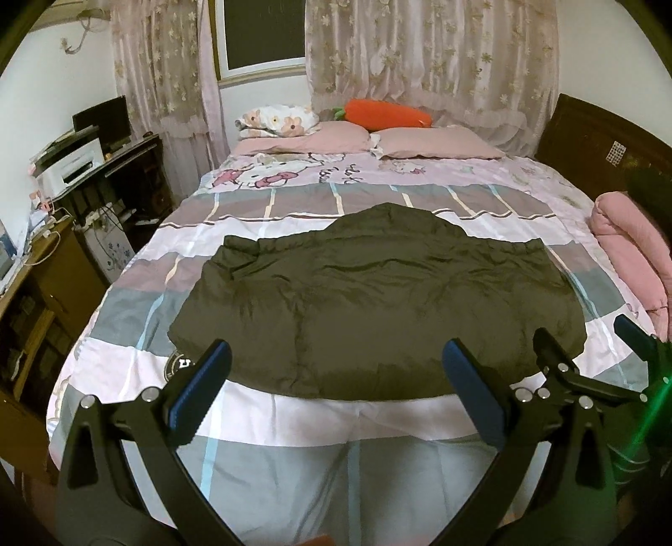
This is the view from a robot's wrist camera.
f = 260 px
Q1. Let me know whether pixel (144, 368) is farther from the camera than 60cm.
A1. No.

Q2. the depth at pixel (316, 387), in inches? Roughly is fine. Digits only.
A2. 11

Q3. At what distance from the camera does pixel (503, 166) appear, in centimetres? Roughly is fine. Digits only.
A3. 107

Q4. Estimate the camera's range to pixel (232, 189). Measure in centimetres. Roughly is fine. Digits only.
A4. 85

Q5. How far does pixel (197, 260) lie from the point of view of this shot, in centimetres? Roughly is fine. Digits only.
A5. 54

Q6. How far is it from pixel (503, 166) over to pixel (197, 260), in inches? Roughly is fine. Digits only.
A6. 56

